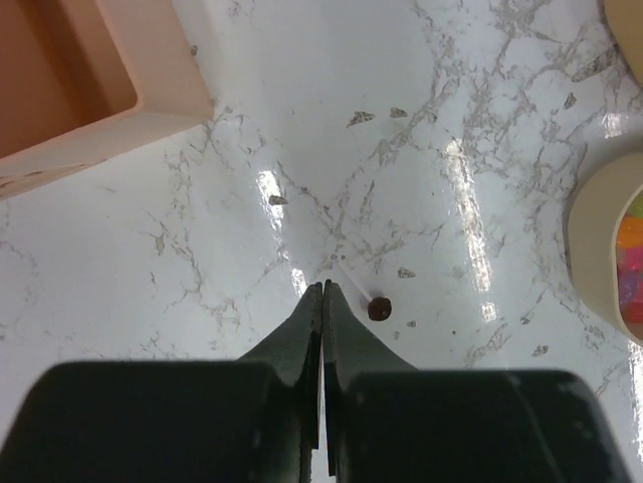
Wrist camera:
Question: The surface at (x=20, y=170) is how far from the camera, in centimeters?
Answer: It's about 14.5 cm away.

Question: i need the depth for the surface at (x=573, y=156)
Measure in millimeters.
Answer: 218 mm or so.

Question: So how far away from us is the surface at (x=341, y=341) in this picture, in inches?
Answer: Approximately 3.5 in.

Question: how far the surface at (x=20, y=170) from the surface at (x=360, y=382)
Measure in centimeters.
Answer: I'd say 16.5 cm.

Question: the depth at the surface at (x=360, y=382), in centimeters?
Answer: It's about 3.5 cm away.

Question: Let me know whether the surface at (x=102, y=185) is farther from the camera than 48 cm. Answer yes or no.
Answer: No.

